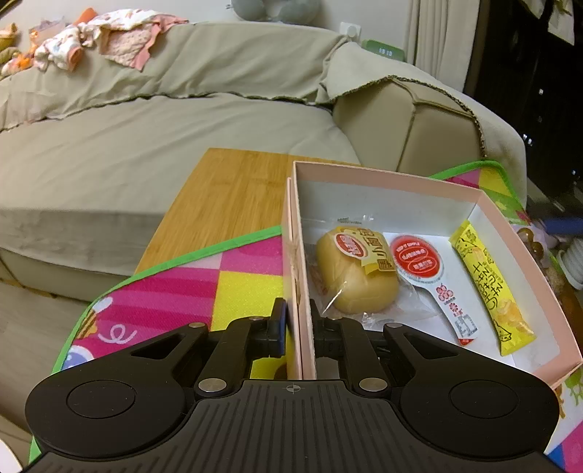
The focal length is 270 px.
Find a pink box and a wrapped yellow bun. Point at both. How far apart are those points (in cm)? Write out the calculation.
Pink box: at (488, 204), depth ≈ 19.9 cm
Wrapped yellow bun: at (355, 273), depth ≈ 16.3 cm
Gap in the image plane ≈ 14.9 cm
Depth gap = 19.9 - 16.3 = 3.6 cm
Distance = √(gap in the image plane² + depth gap²) = √(14.9² + 3.6²) = 15.3 cm
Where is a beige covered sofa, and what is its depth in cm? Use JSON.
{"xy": [182, 120], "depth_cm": 57.8}
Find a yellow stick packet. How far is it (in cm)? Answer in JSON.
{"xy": [492, 291], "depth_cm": 17.8}
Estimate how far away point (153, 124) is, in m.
0.556
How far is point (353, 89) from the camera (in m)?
0.494
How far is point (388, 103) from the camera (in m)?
0.389
